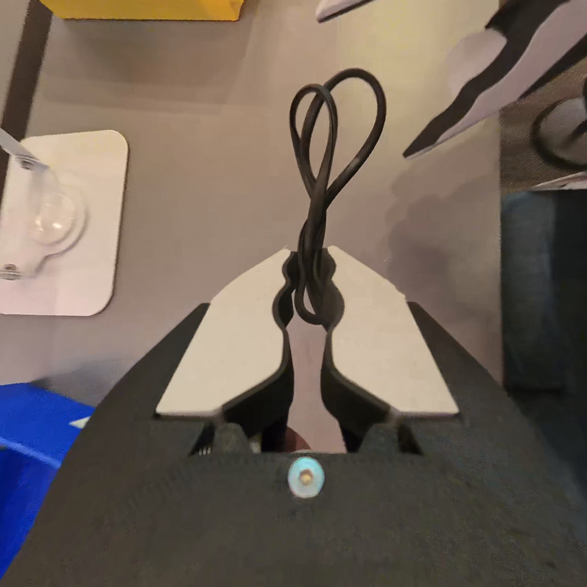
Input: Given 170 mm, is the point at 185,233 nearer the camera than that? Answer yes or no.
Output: No.
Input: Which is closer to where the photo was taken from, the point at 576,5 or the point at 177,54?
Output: That would be the point at 576,5.
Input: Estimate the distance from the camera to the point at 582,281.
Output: The camera is 253 mm from the point at 582,281.
